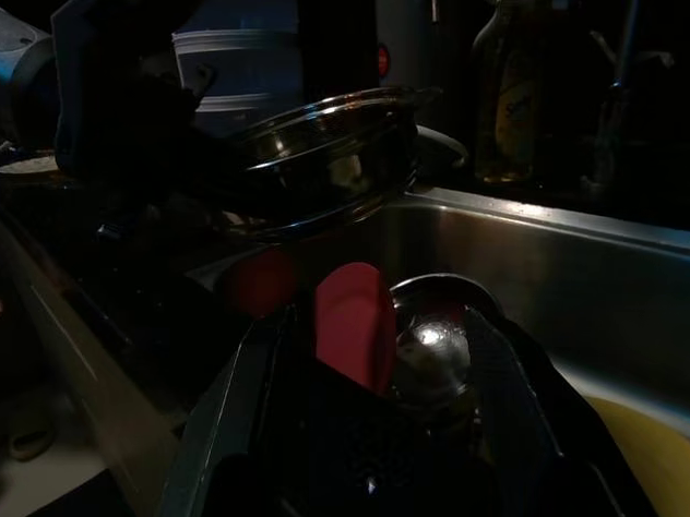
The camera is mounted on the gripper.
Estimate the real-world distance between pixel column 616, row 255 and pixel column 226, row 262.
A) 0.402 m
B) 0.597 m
A
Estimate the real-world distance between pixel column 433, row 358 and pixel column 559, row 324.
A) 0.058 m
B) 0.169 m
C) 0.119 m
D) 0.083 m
B
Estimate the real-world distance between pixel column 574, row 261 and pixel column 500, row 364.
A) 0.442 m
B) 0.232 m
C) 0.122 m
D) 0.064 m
A
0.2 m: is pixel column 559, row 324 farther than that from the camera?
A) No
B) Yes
B
